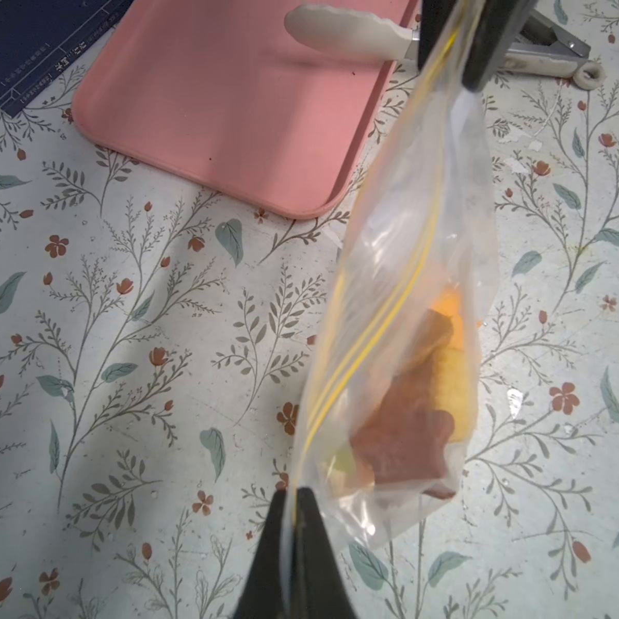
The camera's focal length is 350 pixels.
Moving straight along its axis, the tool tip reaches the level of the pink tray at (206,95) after 25 cm.
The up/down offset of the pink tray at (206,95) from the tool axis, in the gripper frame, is 11 cm up.
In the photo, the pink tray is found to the left of the gripper.
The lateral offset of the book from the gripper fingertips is 23 cm left.
